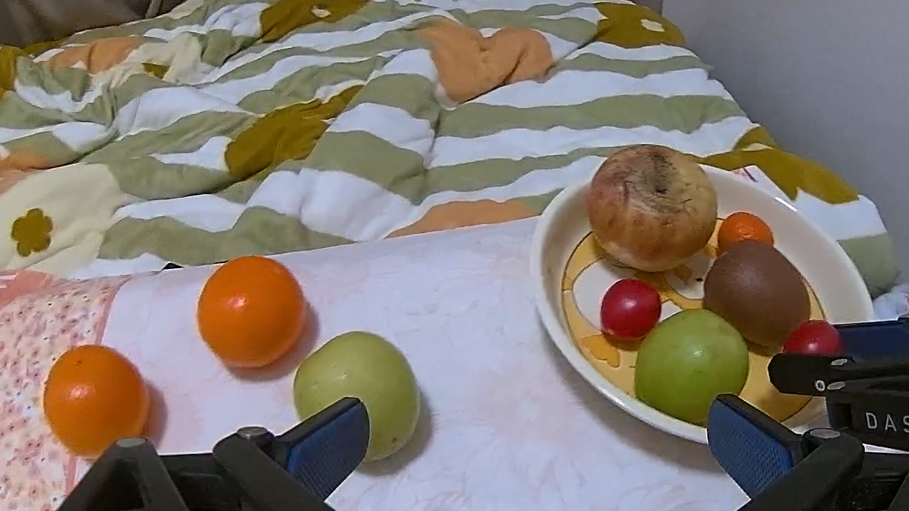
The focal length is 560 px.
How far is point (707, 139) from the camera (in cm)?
75.5
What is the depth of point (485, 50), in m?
0.83
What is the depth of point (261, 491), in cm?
7.7
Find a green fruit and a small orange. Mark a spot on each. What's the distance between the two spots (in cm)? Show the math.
Green fruit: pixel (691, 361), depth ≈ 23.6 cm
Small orange: pixel (249, 307), depth ≈ 24.0 cm
Offset across the image ≈ 20.4 cm
Depth offset = 24.0 − 23.6 = 0.4 cm
Straight-line distance = √(offset across the image² + depth offset²) = √(20.4² + 0.4²) = 20.4 cm
